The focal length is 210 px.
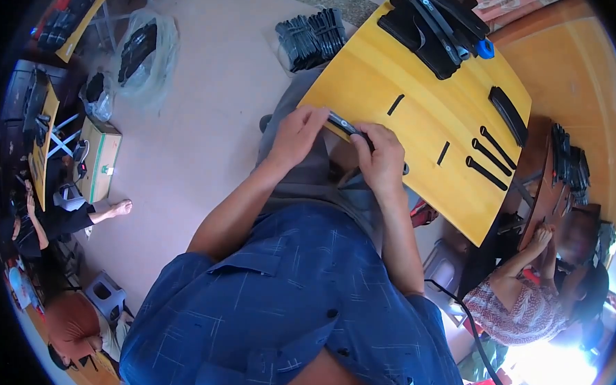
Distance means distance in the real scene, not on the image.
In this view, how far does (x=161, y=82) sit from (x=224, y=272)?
1.036 meters

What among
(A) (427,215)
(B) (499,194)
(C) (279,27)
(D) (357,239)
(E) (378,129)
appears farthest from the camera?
(A) (427,215)

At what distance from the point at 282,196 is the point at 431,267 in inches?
37.62

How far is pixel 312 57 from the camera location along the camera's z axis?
0.732 m

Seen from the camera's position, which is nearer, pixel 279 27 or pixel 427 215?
pixel 279 27

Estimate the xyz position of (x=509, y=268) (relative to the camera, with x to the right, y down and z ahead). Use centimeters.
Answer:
(67.6, 26.4, 44.0)

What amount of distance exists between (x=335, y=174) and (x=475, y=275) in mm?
773

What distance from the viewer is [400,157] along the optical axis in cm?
32.5

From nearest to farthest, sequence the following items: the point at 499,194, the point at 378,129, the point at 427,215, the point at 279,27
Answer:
the point at 378,129, the point at 499,194, the point at 279,27, the point at 427,215

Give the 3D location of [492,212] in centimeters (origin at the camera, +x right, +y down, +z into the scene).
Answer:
(50.8, 5.9, 42.2)

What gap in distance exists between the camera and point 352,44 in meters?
0.352

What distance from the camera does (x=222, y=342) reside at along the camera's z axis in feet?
0.458

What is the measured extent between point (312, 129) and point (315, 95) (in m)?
0.095

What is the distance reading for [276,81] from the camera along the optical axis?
79.6 centimetres

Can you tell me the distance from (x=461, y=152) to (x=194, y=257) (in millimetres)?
585

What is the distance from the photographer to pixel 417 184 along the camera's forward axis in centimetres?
40.9

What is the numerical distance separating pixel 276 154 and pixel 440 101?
376mm

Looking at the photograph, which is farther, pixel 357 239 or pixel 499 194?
pixel 499 194

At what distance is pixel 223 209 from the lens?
33.9cm

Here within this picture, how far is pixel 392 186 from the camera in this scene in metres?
0.328

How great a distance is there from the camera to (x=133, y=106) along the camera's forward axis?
73.2 cm

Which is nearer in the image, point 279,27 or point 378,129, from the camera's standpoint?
point 378,129

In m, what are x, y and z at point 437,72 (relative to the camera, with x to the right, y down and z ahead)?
(0.286, -0.268, 0.353)
